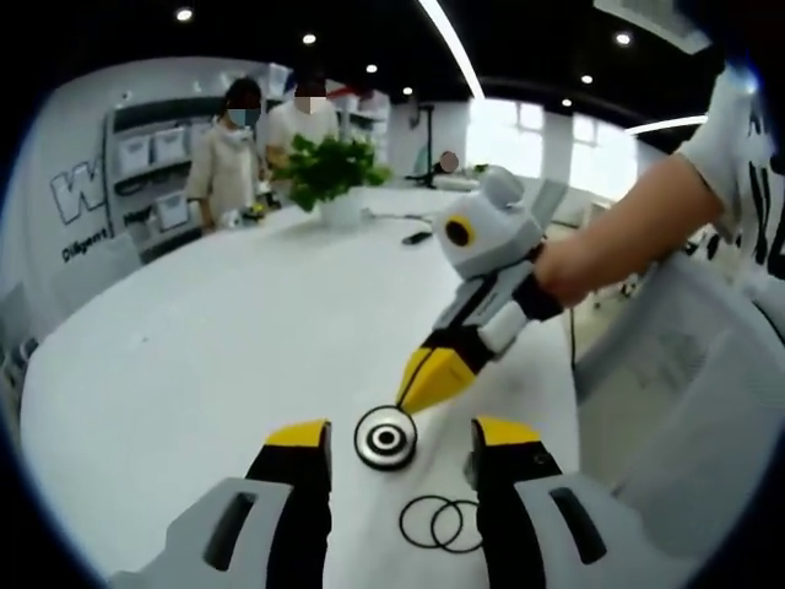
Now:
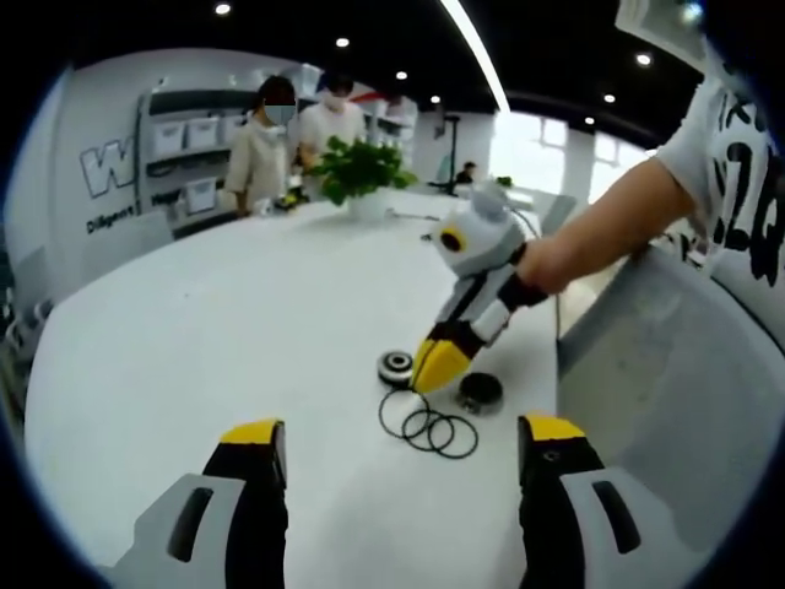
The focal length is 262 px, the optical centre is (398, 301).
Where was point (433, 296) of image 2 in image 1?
[423, 321]
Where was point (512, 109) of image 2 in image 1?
[486, 96]
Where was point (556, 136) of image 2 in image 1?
[532, 120]
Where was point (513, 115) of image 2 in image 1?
[488, 102]
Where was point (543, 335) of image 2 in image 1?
[557, 356]
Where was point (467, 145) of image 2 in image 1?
[443, 134]
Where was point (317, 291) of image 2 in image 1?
[283, 326]
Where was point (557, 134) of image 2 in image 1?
[534, 118]
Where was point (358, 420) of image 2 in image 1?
[345, 515]
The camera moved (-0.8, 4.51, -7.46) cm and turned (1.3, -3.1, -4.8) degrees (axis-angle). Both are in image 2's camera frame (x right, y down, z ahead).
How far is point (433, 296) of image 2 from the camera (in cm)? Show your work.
Match in image 1: (423, 321)
Lens distortion: small
Without the rotation = (423, 321) rotated by (-1.3, 3.1, 4.8) degrees = (435, 330)
Parallax in y = 330 − 296 = 34 px
Pixels from centre = 330 − 301 = 29 px
Depth = (focal length × move down − pixels from centre × move ahead) ÷ parallax = (262 × 4.51 − 29 × (-7.46)) ÷ 34 = (1181.62 − (-216.34)) ÷ 34 = 1397.96 ÷ 34 = 41.1 cm
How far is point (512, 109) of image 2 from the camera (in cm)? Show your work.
Match in image 1: (486, 96)
Lens distortion: too large to triangulate
Depth ≈ 346.1 cm
